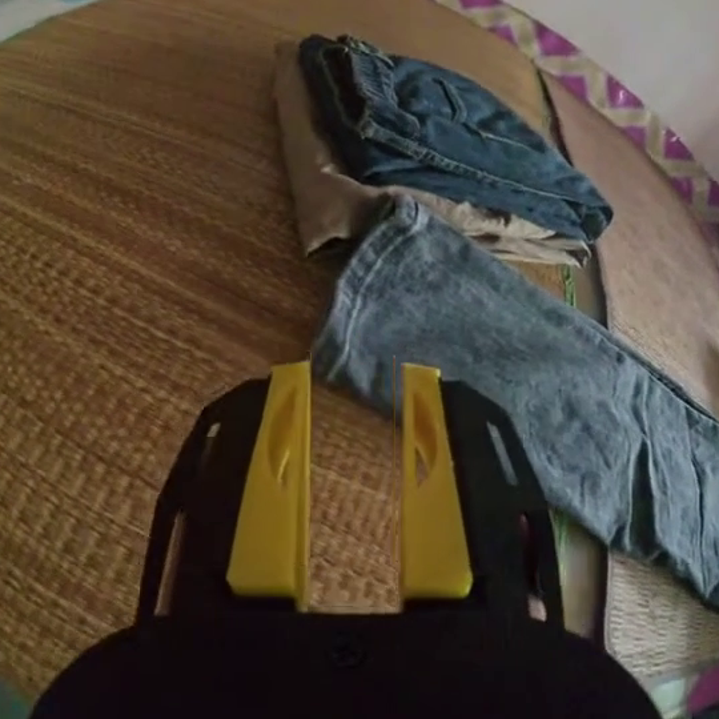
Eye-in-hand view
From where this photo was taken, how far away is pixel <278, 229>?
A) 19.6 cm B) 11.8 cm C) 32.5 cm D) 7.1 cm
C) 32.5 cm
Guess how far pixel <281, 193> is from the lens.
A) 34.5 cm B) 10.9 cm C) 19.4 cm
A) 34.5 cm
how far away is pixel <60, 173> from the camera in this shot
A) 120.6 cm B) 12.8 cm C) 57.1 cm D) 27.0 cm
D) 27.0 cm
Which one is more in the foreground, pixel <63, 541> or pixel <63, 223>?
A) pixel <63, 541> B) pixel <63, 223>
A) pixel <63, 541>
